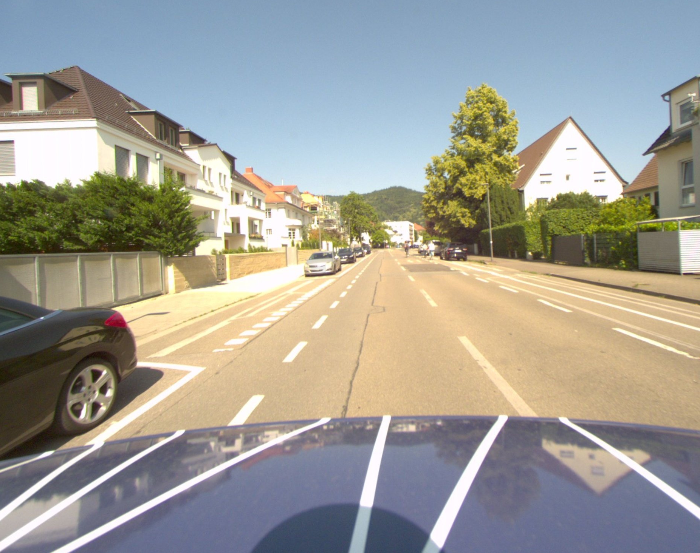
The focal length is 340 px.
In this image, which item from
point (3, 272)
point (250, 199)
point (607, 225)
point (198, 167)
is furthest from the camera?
point (250, 199)

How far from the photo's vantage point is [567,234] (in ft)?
63.7

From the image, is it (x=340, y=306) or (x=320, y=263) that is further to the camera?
(x=320, y=263)

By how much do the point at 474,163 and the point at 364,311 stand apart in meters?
32.9

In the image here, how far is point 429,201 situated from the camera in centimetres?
3788

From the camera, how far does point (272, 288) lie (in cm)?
1563

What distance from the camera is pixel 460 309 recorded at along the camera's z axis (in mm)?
8586

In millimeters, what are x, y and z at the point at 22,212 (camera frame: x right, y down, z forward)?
(-10733, -2185, 12541)

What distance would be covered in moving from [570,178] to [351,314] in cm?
3923

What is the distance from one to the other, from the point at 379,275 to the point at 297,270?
28.3 ft

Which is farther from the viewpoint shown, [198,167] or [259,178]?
[259,178]

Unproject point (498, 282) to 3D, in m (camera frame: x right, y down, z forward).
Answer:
(6.34, 0.24, 14.00)

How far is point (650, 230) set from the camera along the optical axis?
12.8 m

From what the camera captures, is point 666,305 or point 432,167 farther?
point 432,167

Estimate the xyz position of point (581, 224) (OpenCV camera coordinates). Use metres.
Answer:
(13.98, -3.11, 19.13)

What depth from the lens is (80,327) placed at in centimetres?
373

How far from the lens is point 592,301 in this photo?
8.97 metres

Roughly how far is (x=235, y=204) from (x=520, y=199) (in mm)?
31531

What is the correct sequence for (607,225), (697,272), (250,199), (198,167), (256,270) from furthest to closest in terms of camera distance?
(250,199) > (198,167) > (256,270) > (607,225) > (697,272)

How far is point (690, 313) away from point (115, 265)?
1543cm

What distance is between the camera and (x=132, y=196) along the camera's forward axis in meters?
12.4

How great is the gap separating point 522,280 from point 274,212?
4279 cm

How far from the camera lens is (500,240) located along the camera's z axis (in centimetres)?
2834
